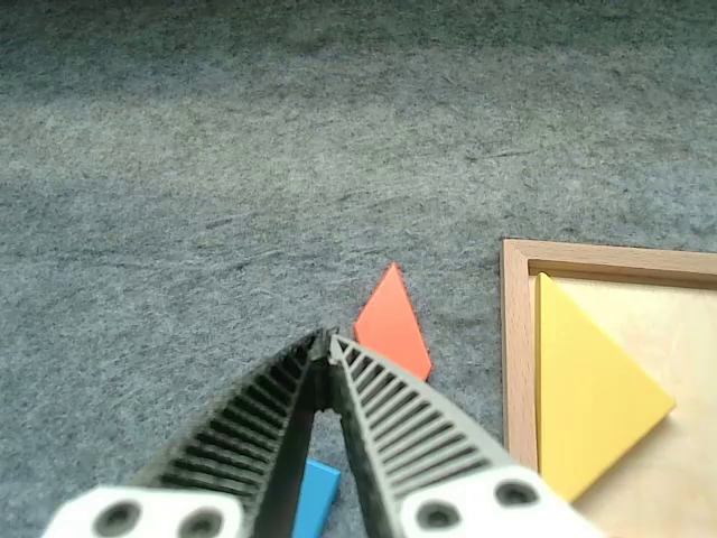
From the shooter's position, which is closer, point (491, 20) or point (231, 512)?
point (231, 512)

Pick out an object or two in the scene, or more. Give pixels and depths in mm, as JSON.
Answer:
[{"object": "orange parallelogram", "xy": [392, 325], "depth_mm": 201}]

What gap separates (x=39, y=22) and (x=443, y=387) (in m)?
0.321

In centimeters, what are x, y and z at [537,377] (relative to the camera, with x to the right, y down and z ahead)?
(6.8, 4.1, 19.2)

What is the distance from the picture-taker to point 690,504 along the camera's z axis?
0.579 ft

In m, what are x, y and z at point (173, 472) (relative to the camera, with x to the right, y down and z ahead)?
(-0.029, 0.032, 0.081)

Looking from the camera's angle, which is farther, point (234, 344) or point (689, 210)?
point (689, 210)

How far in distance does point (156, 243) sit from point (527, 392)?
0.172 m

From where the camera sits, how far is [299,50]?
0.949 ft

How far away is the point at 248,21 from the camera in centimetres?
30.2

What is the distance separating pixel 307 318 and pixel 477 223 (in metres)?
0.090

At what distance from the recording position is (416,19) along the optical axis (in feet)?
0.980

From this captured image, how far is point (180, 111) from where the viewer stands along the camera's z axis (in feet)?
0.887

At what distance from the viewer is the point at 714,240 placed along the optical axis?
0.740 feet

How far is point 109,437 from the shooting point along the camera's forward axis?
0.195 m

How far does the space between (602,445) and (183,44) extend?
29.3cm

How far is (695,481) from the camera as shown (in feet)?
0.590

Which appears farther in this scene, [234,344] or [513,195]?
[513,195]
